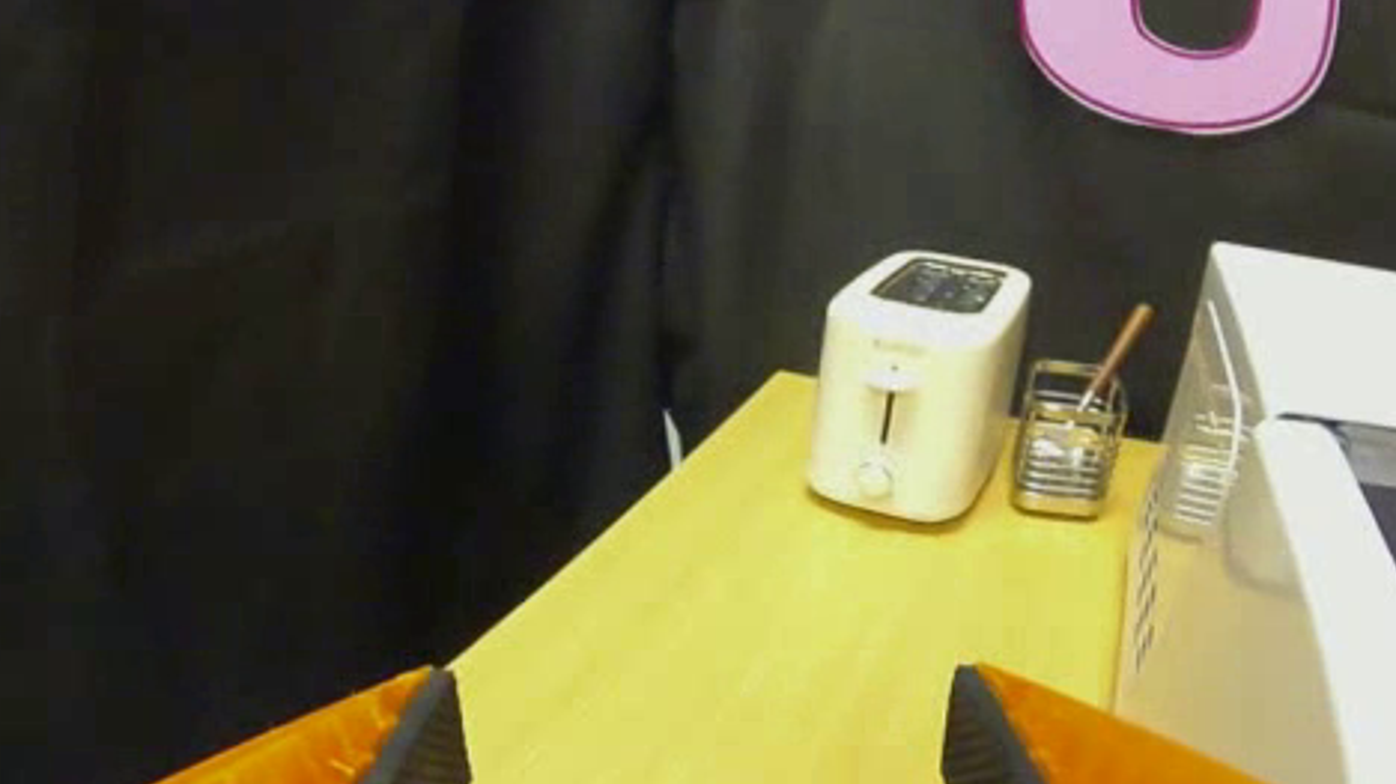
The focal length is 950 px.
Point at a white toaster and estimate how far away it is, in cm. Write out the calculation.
Pixel: (917, 383)
Endpoints: (820, 368), (1008, 404)
Size in pixels = √((1008 − 820)² + (404 − 368)²) = 191 px
True size ≈ 12.9 cm
Distance = focal length × true size ÷ size in pixels = 950 × 12.9 ÷ 191 = 64.2 cm
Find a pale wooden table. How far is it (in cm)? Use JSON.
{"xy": [717, 782], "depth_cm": 38.8}
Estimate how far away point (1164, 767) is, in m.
0.100
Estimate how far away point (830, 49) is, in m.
0.823
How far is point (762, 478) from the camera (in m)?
0.681
